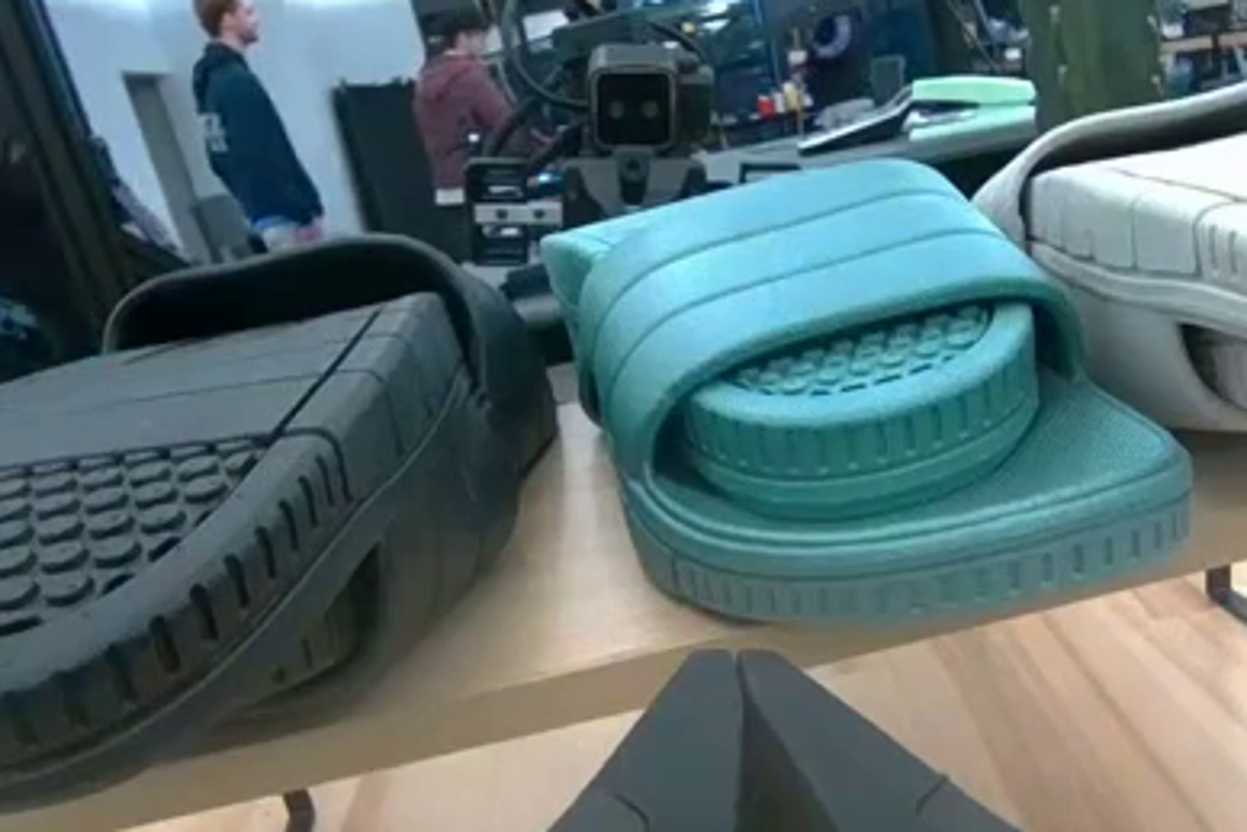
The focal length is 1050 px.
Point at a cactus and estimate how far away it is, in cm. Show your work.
Pixel: (1110, 53)
Endpoints: (1030, 25), (1158, 19)
Apparent span = sqrt((1158 - 1030)^2 + (25 - 19)^2) = 128 px
Physical span ≈ 6.3 cm
Distance = focal length * physical span / apparent span = 1050 * 6.3 / 128 = 51.7 cm
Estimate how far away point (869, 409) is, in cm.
19.6
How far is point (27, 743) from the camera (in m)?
0.116
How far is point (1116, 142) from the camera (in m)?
0.295
